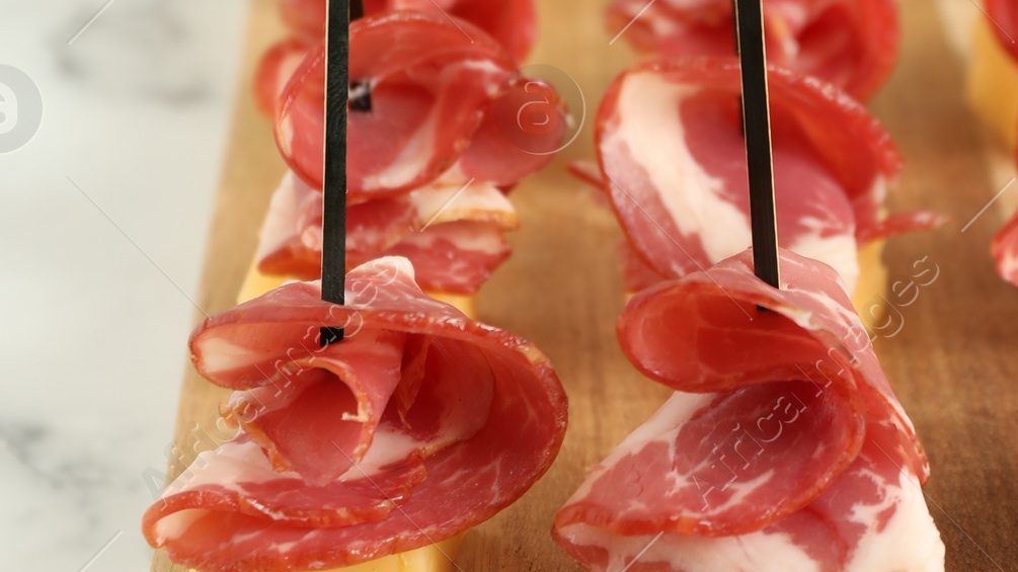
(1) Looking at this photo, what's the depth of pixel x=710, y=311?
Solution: 395 mm
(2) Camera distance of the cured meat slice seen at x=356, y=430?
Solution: 387 mm
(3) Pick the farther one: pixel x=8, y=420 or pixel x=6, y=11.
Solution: pixel x=6, y=11
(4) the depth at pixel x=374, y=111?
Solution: 446 mm
